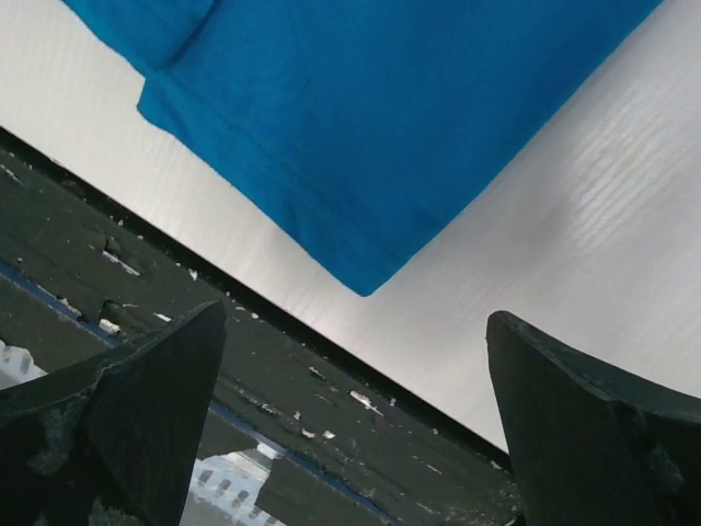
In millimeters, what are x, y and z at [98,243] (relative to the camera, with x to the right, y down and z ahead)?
(-110, -8, 208)

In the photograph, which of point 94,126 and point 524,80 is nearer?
point 524,80

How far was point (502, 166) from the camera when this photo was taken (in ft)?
0.48

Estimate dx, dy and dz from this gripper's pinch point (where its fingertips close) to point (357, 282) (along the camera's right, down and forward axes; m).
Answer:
(0.002, -0.011, 0.018)

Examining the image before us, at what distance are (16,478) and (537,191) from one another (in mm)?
147

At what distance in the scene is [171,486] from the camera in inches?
4.40

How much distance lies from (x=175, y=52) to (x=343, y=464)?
0.19 metres

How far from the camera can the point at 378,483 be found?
0.22 m

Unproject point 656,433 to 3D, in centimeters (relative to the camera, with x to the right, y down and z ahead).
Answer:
(4.2, 2.3, 6.3)

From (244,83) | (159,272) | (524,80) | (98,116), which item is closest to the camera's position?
(524,80)

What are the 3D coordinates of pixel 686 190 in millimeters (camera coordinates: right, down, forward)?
(103, -22, 141)

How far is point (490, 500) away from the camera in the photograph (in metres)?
0.21

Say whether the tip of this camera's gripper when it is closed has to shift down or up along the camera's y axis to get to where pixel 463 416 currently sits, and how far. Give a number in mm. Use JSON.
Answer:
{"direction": "down", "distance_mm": 47}

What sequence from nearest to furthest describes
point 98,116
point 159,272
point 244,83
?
point 244,83 < point 98,116 < point 159,272

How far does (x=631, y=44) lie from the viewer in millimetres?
130

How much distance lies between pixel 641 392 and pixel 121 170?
0.19 metres

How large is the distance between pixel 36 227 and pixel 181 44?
4.56 inches

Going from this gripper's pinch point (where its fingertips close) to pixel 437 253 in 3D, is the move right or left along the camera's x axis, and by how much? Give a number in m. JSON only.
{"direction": "right", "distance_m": 0.030}

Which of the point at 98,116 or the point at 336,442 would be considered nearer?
the point at 98,116

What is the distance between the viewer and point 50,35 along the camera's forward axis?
0.17 metres

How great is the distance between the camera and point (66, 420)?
7.2 cm

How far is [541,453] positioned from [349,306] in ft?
0.32

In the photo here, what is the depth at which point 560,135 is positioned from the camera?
0.14 meters

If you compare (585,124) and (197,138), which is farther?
(197,138)

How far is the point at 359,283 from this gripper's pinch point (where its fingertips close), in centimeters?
2.0

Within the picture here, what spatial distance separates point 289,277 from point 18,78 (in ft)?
0.42

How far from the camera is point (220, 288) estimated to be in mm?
202
